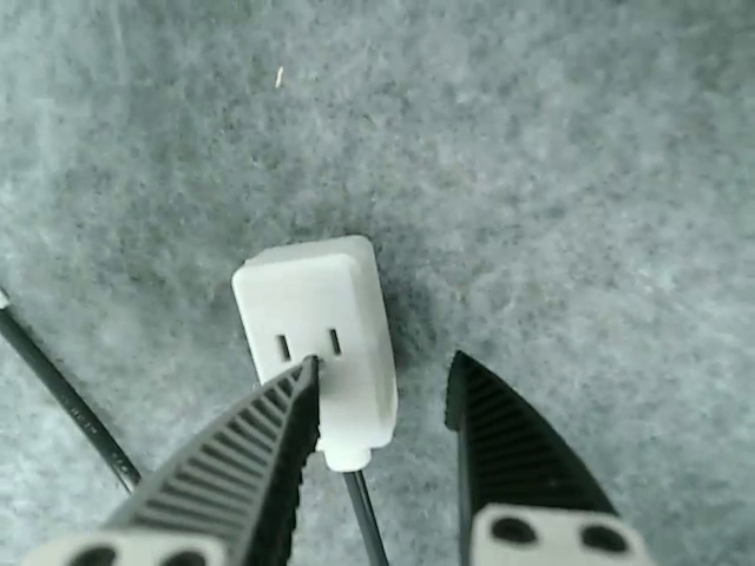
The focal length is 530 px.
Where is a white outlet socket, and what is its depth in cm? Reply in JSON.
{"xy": [316, 320], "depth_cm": 13.8}
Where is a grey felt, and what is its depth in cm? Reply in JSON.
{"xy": [566, 177], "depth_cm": 12.4}
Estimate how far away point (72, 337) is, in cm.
16.0
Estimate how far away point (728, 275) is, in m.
0.129
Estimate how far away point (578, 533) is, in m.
0.074
